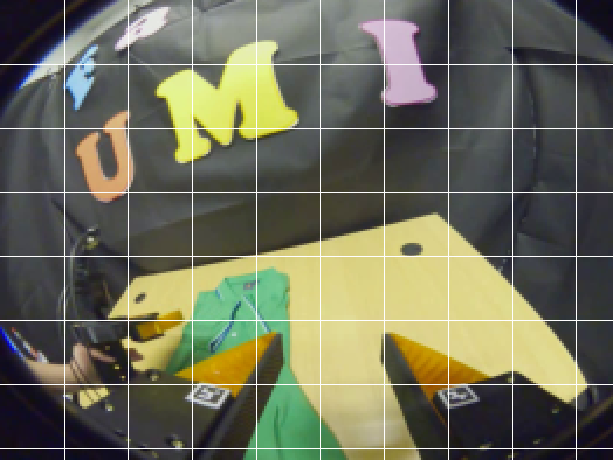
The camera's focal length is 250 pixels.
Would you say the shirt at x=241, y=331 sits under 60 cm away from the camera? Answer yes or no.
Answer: Yes
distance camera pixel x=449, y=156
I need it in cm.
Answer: 55.0
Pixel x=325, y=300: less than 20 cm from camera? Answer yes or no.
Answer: No
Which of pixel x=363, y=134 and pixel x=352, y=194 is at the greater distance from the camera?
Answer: pixel x=352, y=194
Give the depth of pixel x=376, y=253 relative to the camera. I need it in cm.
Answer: 56.4
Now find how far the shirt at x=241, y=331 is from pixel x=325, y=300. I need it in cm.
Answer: 18.5
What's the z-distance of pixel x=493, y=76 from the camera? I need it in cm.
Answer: 39.1
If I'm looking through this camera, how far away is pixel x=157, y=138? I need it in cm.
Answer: 53.9
